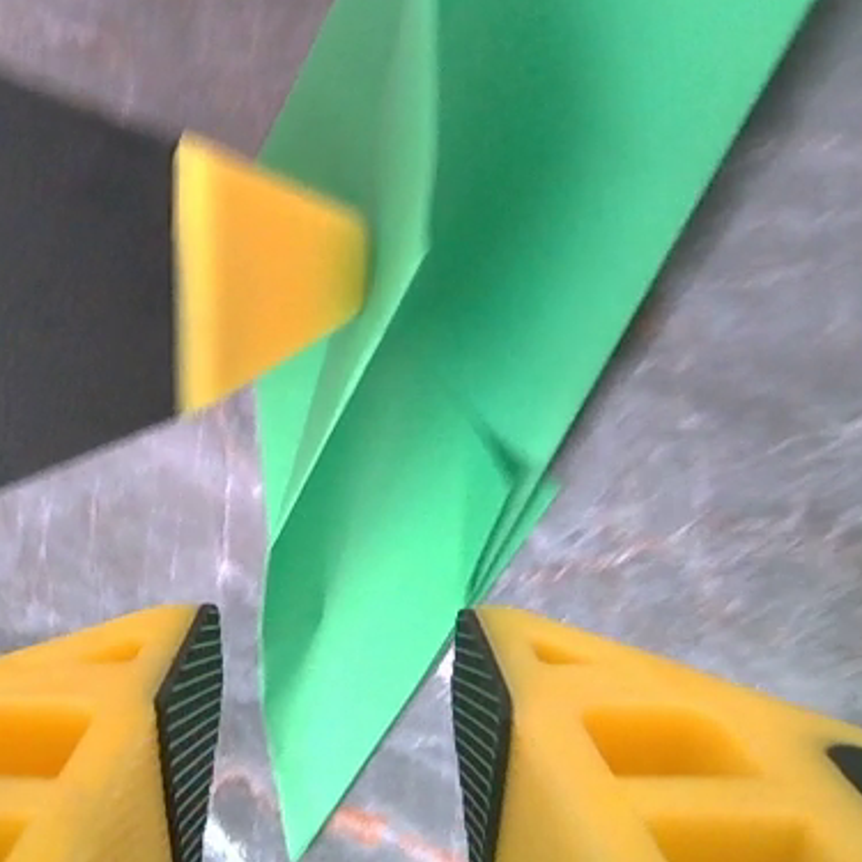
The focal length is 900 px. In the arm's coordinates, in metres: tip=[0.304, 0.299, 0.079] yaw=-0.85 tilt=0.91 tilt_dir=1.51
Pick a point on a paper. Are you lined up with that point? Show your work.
Paper: pixel (568, 10)
Spot straight below the gripper: (612, 574)
Error right in the picture ≈ -0.002 m
Error up in the picture ≈ 0.093 m
Picture right, in the arm's axes = (cos(yaw), sin(yaw)) = (cos(-0.85), sin(-0.85)) = (0.660, -0.751)
Picture up, in the arm's axes = (-sin(yaw), cos(yaw)) = (0.751, 0.660)
Move = error right · picture right + error up · picture up = -0.002 · (0.660, -0.751) + 0.093 · (0.751, 0.660) = (0.069, 0.063) m
New position = tip + move = (0.304, 0.299) + (0.069, 0.063) = (0.373, 0.362) m
Length of the move = √(0.069² + 0.063²) = 0.093 m
Lined up (within 0.02 m)? 0.093 ≥ 0.02, so no
